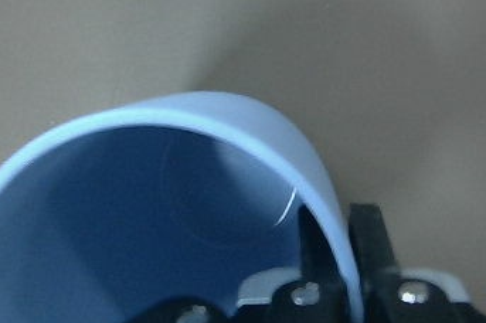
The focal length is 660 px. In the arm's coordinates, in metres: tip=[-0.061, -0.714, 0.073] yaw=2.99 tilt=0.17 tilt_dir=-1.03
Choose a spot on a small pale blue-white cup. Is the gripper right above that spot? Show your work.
Small pale blue-white cup: at (143, 203)
Where the gripper would land: (342, 247)
Offset right in the picture ≈ -0.067 m
Offset up in the picture ≈ -0.002 m
Picture right, in the arm's axes = (cos(yaw), sin(yaw)) = (cos(2.99), sin(2.99)) = (-0.989, 0.151)
Picture up, in the arm's axes = (-sin(yaw), cos(yaw)) = (-0.151, -0.989)
Move = offset right × picture right + offset up × picture up = -0.067 × (-0.989, 0.151) + (-0.002) × (-0.151, -0.989) = (0.067, -0.008) m
Goal = tip + move = (-0.061, -0.714) + (0.067, -0.008) = (0.006, -0.722) m
Distance to move = √(0.067² + (-0.008)²) = 0.067 m
Lined up (within 0.02 m)? 0.067 ≥ 0.02, so no
